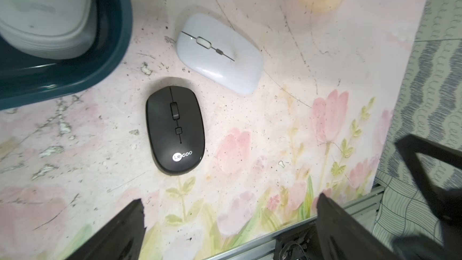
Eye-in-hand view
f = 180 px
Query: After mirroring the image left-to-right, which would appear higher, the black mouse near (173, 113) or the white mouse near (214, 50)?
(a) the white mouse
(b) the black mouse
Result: (a)
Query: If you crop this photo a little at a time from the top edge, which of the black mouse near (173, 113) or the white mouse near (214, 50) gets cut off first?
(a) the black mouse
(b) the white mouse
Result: (b)
